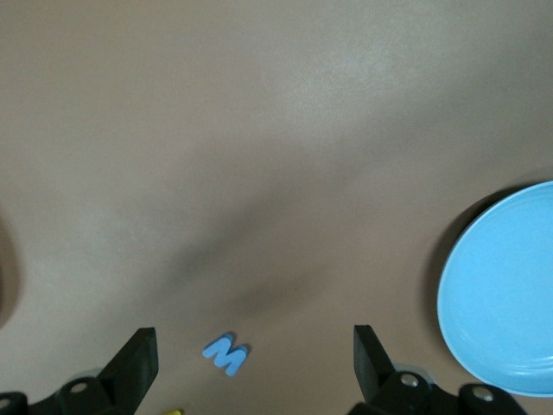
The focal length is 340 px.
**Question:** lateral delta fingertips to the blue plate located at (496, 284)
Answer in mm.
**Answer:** Right by 210 millimetres.

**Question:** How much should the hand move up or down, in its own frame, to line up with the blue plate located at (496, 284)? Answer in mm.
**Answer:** Down by 25 millimetres.

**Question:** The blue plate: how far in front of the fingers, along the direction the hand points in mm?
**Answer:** 132 millimetres.

